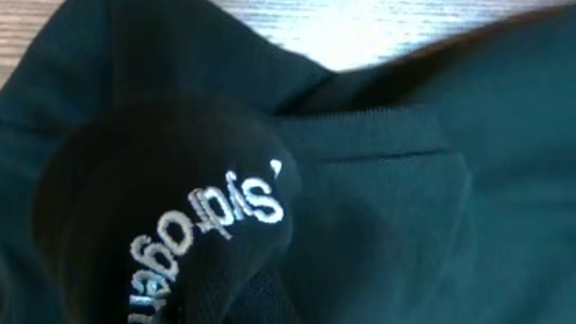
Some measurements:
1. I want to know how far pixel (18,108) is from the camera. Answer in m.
About 0.216 meters from the camera.
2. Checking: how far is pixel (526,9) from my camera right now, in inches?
Depth: 9.9 inches.
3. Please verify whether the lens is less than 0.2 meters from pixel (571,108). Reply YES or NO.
NO
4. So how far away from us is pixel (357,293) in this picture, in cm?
Maybe 23.3 centimeters.
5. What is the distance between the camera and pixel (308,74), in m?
It's 0.240 meters away.
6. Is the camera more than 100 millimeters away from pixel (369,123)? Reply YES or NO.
YES
